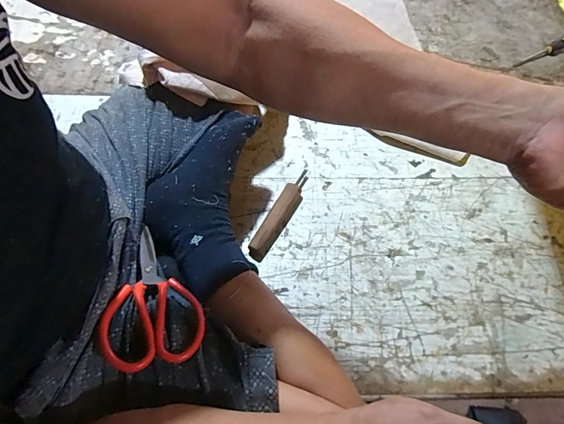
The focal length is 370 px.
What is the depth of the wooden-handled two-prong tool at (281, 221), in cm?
64.8
